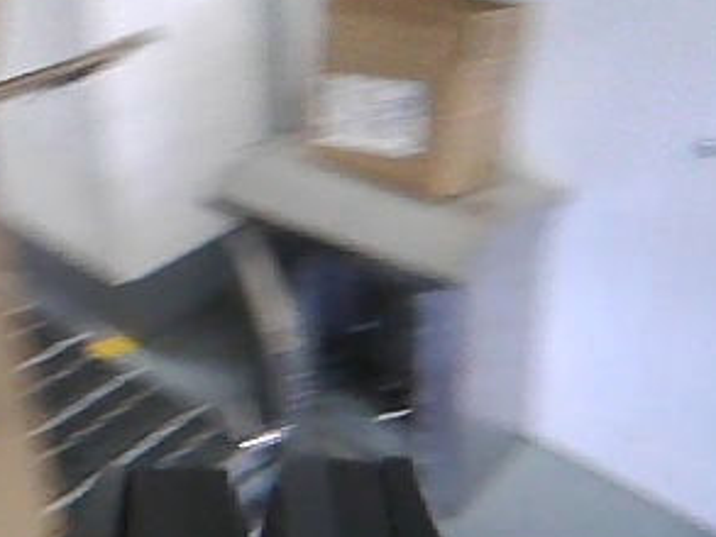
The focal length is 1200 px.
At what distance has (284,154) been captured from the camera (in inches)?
57.07

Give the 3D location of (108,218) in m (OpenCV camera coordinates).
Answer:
(-0.359, -0.072, 1.714)

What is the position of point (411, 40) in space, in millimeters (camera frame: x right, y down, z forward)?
(58, -250, 1325)

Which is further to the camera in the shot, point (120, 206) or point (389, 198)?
point (120, 206)

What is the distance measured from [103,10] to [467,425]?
69.6cm

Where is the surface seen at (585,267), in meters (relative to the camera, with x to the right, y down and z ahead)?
(0.267, -0.002, 1.461)

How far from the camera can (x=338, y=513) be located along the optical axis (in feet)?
0.314

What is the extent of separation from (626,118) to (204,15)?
0.617 m

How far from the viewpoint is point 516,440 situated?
1580 mm

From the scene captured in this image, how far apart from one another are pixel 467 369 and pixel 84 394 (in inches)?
16.92

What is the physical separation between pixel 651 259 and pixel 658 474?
0.950 feet

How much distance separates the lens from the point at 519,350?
149.1 centimetres

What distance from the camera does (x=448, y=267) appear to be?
1276 millimetres

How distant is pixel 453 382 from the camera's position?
1.380m

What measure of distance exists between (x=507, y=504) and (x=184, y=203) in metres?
0.634

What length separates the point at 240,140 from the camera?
178.4 cm

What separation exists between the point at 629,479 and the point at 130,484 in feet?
4.929

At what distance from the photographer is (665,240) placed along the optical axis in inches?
53.67

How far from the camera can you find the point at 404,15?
1.325 metres
